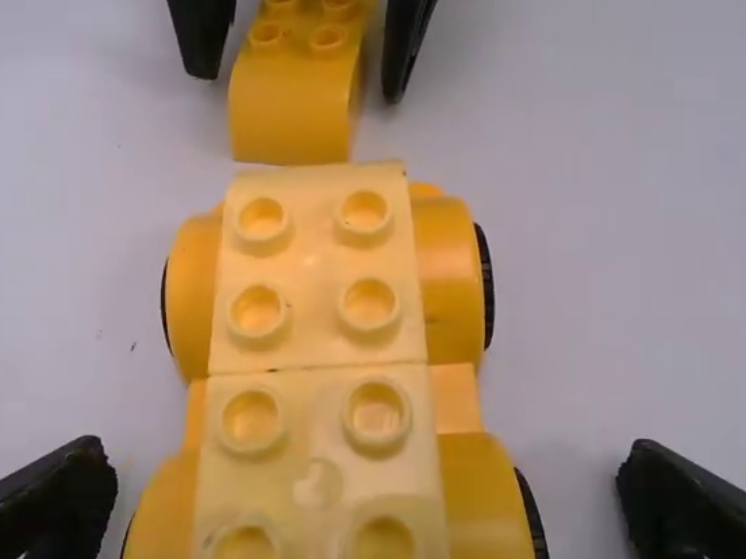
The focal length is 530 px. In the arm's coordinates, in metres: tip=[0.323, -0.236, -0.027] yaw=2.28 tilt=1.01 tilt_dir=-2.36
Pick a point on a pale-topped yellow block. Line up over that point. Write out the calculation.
Pale-topped yellow block: at (318, 502)
Going straight down, the gripper lands at: (364, 469)
Gap right in the image ≈ -0.001 m
Gap up in the image ≈ -0.011 m
Image right, in the arm's axes = (cos(yaw), sin(yaw)) = (cos(2.28), sin(2.28)) = (-0.651, 0.759)
Image up, in the arm's axes = (-sin(yaw), cos(yaw)) = (-0.759, -0.651)
Move = gap right × image right + gap up × image up = -0.001 × (-0.651, 0.759) + (-0.011) × (-0.759, -0.651) = (0.009, 0.006) m
Target = tip + move = (0.323, -0.236) + (0.009, 0.006) = (0.332, -0.230) m
Length of the move = √(0.009² + 0.006²) = 0.011 m
Lined up to begin with (within 0.02 m)? 0.011 < 0.02, so yes
